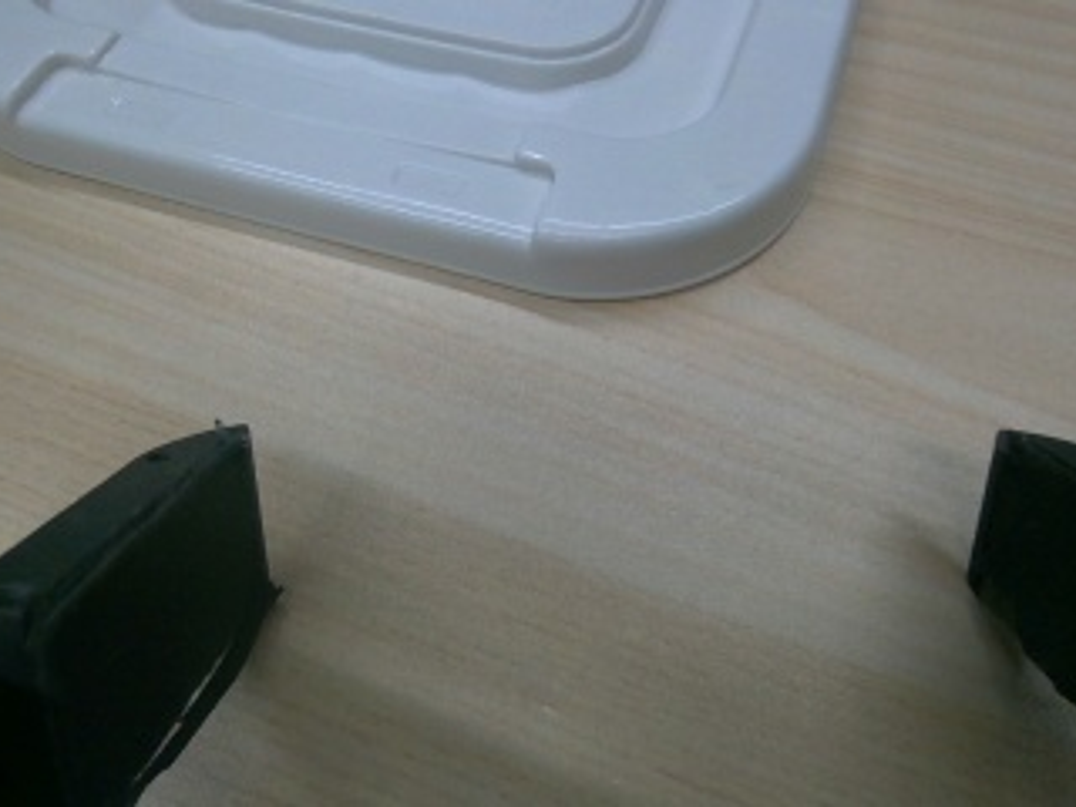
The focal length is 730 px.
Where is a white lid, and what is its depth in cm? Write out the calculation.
Position in the image: (559, 146)
Edge pixels: (8, 149), (815, 149)
Apparent size = 815 - 8 = 807 px
Physical size ≈ 13.9 cm
Depth = focal length · physical size / apparent size = 730 · 13.9 / 807 = 12.6 cm
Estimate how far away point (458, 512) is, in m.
0.101
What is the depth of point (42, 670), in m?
0.051
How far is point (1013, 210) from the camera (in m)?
0.125
